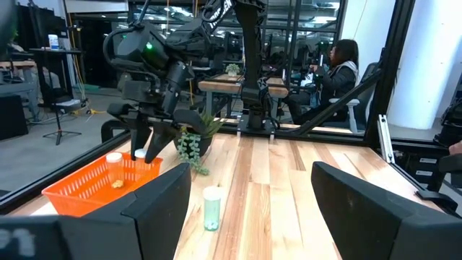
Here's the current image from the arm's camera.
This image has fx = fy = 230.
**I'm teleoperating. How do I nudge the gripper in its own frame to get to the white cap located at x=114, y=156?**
Left 227 millimetres / down 130 millimetres / forward 286 millimetres.

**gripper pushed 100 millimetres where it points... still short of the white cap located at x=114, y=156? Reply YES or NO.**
YES.

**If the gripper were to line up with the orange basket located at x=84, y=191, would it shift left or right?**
Left.

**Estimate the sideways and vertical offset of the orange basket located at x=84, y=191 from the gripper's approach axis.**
Left 256 millimetres / down 167 millimetres.

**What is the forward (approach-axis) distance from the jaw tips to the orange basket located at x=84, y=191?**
228 millimetres.

